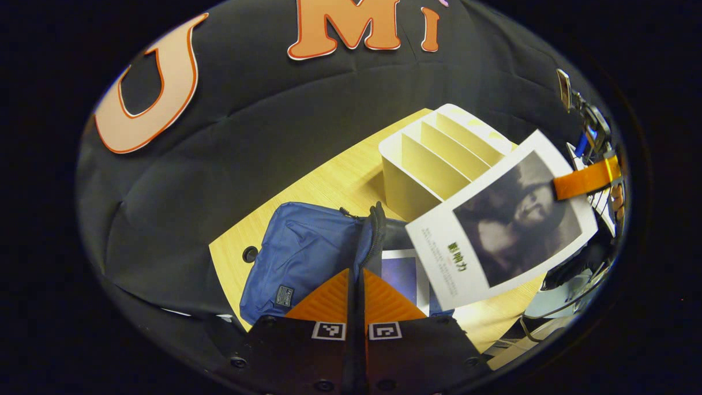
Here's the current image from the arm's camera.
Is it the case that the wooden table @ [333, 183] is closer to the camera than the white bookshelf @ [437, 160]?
nope
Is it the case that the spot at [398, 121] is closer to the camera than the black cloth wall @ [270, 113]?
nope
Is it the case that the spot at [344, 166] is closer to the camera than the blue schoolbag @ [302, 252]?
nope
